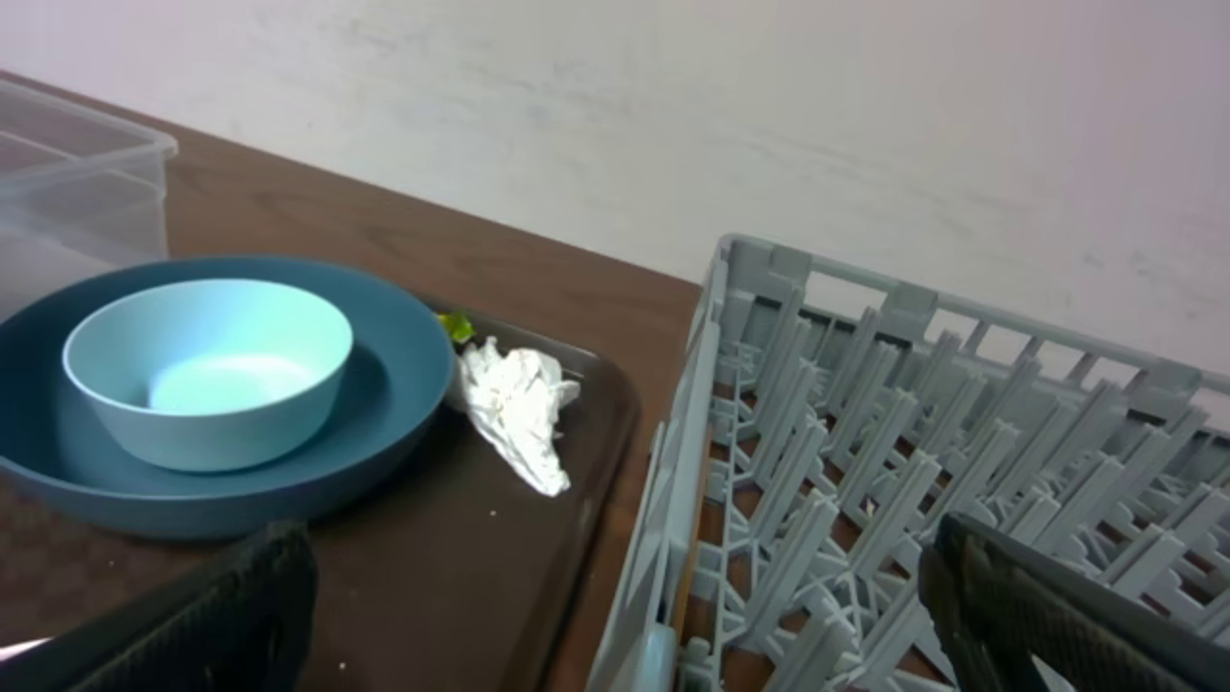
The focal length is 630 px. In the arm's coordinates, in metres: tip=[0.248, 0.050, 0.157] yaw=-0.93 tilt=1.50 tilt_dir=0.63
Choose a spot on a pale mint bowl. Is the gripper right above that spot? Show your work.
Pale mint bowl: pixel (206, 362)
Spot straight below the gripper: below the picture
Offset right in the picture: about -0.201 m
Offset up in the picture: about 0.225 m
Picture right, in the arm's axes = (cos(yaw), sin(yaw)) = (cos(-0.93), sin(-0.93)) = (0.598, -0.802)
Picture up, in the arm's axes = (-sin(yaw), cos(yaw)) = (0.802, 0.598)
Move = offset right * picture right + offset up * picture up = -0.201 * (0.598, -0.802) + 0.225 * (0.802, 0.598) = (0.060, 0.296) m
New position = tip + move = (0.248, 0.050) + (0.060, 0.296) = (0.308, 0.346) m
Distance to move = sqrt(0.060^2 + 0.296^2) = 0.302 m
Lined up (within 0.02 m)? 0.302 >= 0.02, so no
